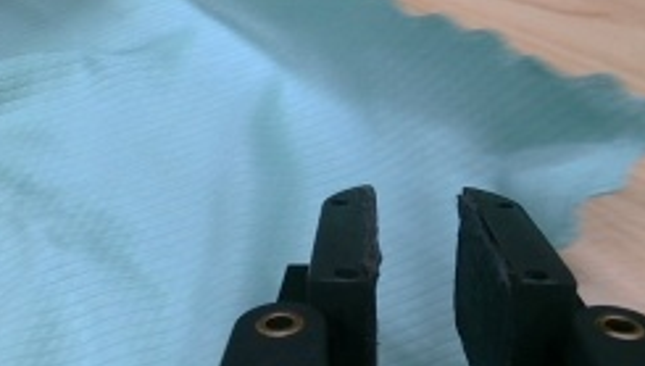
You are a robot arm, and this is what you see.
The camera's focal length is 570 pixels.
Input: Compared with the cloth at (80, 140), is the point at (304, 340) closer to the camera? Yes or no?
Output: yes
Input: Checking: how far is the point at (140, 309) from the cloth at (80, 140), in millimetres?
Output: 58 mm
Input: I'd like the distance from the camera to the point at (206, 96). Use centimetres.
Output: 17.4 cm
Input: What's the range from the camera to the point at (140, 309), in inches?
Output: 5.4 in
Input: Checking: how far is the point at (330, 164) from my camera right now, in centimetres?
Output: 15.6 cm
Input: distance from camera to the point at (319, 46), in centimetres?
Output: 18.1 cm
